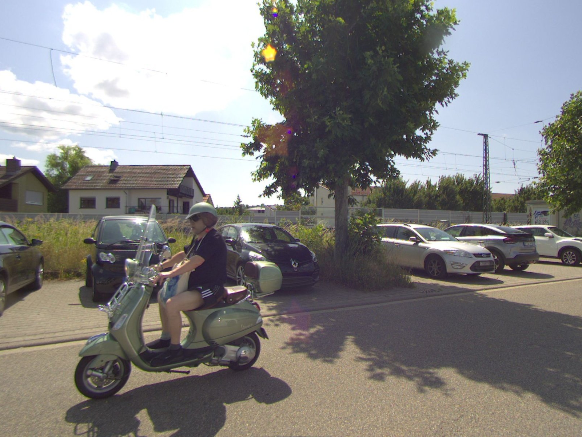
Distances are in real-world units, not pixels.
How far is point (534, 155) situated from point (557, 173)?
3.50 meters

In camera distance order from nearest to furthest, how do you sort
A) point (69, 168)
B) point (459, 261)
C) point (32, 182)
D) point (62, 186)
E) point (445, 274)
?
point (459, 261) < point (445, 274) < point (32, 182) < point (62, 186) < point (69, 168)

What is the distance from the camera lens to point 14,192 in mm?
33739

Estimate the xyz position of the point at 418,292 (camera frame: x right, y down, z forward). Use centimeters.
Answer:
(272, 150, 752)

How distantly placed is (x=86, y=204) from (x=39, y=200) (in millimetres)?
6582

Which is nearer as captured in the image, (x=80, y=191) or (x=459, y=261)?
(x=459, y=261)

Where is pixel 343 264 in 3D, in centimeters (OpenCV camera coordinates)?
(130, 109, 874)

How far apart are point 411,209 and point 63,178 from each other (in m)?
46.4

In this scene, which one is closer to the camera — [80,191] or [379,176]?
[379,176]

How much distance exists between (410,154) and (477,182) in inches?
1836

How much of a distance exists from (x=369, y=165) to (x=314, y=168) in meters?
1.45

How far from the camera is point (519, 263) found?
1195cm

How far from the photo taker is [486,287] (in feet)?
27.6

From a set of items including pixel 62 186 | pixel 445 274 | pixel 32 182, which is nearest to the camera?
pixel 445 274

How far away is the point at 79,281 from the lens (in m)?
8.38

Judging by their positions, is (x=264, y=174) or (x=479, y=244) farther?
(x=264, y=174)

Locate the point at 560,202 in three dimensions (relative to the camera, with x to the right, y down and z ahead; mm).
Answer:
(14436, -836, 18882)

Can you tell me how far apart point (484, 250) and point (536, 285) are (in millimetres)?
1461

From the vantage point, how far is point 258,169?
1090cm

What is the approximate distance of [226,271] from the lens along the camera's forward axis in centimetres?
347

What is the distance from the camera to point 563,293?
7729mm

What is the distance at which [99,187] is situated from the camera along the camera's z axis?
44.2 metres

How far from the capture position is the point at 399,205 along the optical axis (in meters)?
43.8
